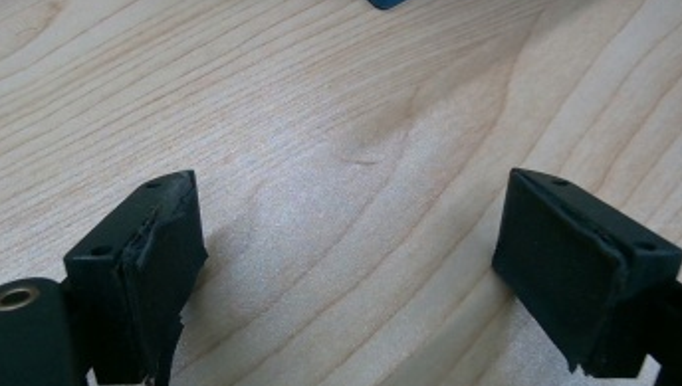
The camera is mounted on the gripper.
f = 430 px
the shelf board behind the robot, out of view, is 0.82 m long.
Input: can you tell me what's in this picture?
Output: a pale wood-grain surface seen between two black gripper fingers, with a bit of something blue poking in at the top edge.
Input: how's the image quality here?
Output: a bit soft and grainy
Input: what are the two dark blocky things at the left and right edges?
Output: they look like the gripper's fingers.
Input: When you look at this picture and think about how far things are from the camera, which would you say is nearer, point x=581, y=36 or point x=454, y=258?
Output: Looks like point x=454, y=258.
Input: Point x=631, y=86 — depth?
Output: Somewhere near 13.5 centimetres.
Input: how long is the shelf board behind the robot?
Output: 0.82 m
